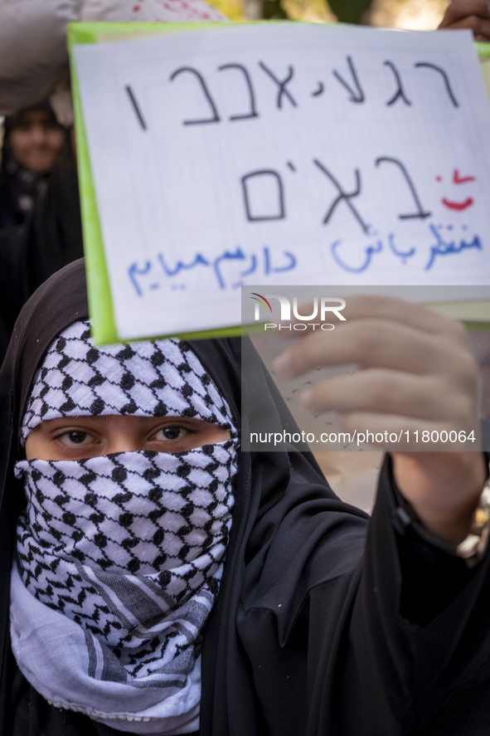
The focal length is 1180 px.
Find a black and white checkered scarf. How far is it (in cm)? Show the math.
Pixel: (120, 541)
Edge pixels: (114, 727), (133, 345)
Size in the image = sqrt((133 - 114)**2 + (727 - 345)**2) = 382 px
Physical size ~ 29.0 cm
Distance from the camera = focal length * physical size / size in the image = 1180 * 29.0 / 382 = 89.6 cm
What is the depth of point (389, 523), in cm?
66.4
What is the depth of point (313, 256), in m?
0.621
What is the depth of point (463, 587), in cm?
66.6
